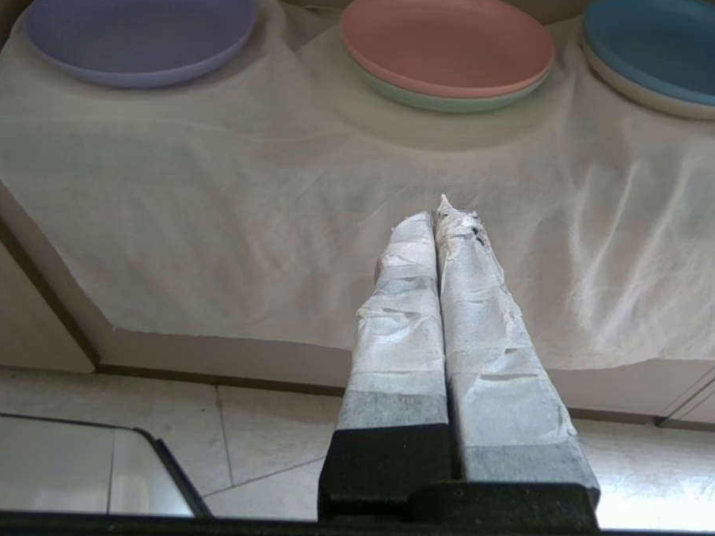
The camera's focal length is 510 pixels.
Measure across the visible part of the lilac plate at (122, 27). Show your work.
Physical size ~ 19.9 cm
Opposite edges: (20, 27), (254, 27)
Size in pixels = 254 - 20 = 234 px
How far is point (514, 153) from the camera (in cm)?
40.2
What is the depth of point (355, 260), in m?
0.47
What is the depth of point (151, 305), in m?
0.57
